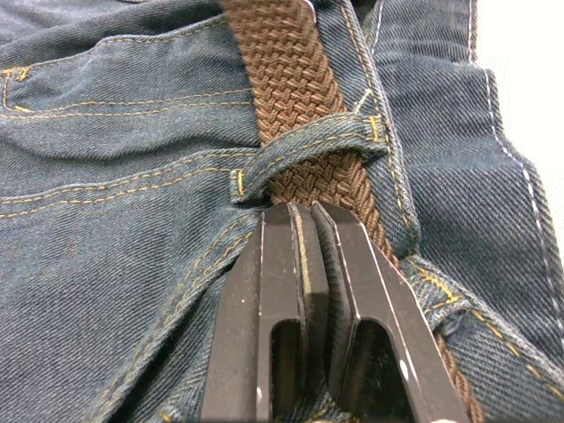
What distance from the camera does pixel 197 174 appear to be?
0.399 feet

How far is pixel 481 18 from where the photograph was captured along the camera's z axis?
0.152 m

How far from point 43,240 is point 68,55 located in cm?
11.0

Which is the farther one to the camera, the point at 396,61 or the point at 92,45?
the point at 92,45

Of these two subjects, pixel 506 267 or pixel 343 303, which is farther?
pixel 506 267

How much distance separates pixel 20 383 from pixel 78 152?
8.4 centimetres

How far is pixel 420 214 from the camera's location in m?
0.099

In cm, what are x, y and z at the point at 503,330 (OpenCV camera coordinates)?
(5.0, 2.7, 7.7)

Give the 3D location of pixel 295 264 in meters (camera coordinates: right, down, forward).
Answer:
(0.002, 0.010, 0.066)

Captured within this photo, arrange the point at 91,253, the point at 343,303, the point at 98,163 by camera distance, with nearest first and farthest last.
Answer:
the point at 343,303
the point at 91,253
the point at 98,163

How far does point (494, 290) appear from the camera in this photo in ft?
0.286

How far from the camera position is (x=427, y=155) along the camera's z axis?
4.41 inches

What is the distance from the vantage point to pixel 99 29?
174 millimetres

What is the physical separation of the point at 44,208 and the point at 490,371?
151mm

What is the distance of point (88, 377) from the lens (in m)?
0.094

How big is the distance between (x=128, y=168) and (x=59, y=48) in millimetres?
102

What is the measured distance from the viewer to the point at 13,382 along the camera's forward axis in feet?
0.314
